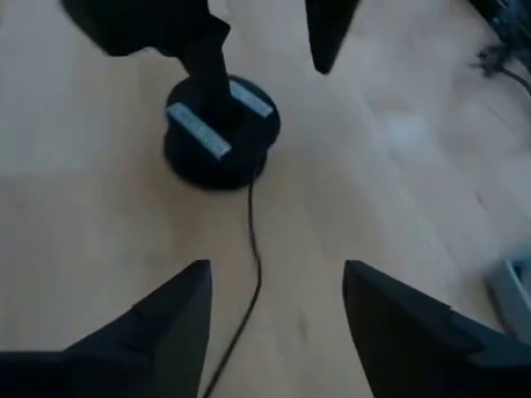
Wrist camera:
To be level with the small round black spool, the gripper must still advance 118 millimeters.
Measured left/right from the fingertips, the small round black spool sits 20 millimeters to the left.
